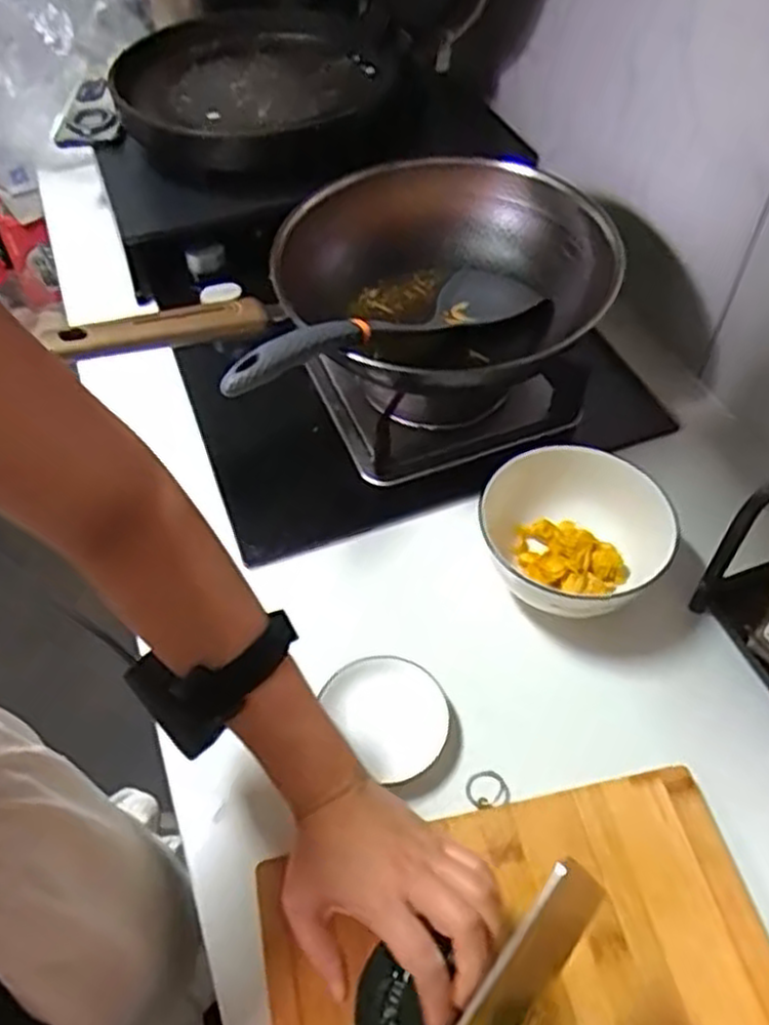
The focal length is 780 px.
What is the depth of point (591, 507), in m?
0.60
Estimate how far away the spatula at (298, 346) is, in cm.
67.8
